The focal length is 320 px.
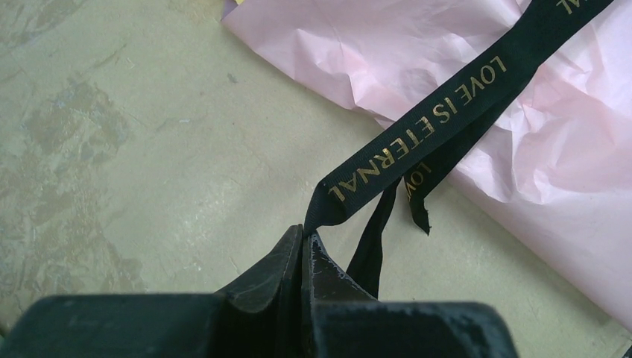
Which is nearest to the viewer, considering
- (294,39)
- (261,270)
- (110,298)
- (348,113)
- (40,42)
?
(110,298)

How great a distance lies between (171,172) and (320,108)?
0.444ft

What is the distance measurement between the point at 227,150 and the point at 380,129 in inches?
4.99

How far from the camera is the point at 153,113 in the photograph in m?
0.273

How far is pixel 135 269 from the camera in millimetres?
262

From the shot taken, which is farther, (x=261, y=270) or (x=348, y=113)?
(x=348, y=113)

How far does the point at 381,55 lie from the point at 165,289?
0.244 metres

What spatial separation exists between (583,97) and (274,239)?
0.763ft

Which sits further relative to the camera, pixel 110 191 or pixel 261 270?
pixel 110 191

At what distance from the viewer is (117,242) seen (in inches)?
10.44

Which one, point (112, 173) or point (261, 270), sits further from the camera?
point (112, 173)

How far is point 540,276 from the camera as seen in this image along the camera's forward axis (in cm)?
24.5

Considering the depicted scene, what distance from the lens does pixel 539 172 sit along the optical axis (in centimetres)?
18.3

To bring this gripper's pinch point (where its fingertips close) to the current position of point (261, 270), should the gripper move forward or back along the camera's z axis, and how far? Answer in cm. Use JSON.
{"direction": "back", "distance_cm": 5.7}

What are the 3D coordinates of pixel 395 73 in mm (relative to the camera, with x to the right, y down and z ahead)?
(50, -70, 211)

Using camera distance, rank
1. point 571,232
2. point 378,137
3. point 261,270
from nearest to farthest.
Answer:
point 261,270 → point 378,137 → point 571,232

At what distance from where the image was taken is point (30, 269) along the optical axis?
0.267m

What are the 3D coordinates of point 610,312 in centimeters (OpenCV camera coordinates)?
(19.0, 8.6, 20.9)

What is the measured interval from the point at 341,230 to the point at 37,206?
259 mm

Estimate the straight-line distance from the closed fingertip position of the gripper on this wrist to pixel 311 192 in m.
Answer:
0.112

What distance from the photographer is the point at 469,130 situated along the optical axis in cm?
18.1

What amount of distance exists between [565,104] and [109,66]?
1.144 ft

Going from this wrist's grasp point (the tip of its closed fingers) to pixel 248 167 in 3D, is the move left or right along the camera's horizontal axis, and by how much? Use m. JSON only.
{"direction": "left", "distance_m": 0.051}

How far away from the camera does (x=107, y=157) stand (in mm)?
272

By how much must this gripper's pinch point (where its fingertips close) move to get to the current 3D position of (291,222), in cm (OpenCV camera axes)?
(-1.5, 1.0, 11.1)

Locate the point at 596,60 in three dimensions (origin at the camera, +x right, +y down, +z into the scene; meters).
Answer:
(0.178, -0.077, 0.204)

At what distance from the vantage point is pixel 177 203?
0.870 ft
